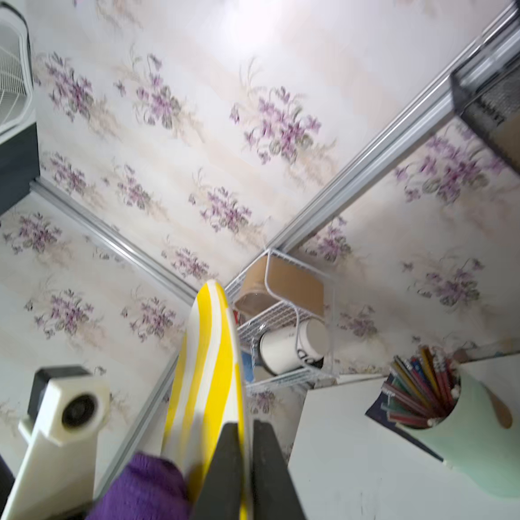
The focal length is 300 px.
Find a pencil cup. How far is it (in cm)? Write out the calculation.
Pixel: (488, 442)
Opposite edges: (457, 469), (505, 406)
Apparent size = sqrt((505 - 457)**2 + (469 - 406)**2) = 79 px
Actual size ~ 9.8 cm
Distance = focal length * actual size / apparent size = 300 * 9.8 / 79 = 37.2 cm
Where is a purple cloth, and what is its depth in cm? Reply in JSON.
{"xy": [145, 506], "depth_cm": 12.9}
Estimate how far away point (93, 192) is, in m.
0.73
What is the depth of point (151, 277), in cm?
84.5
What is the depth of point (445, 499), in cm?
44.7
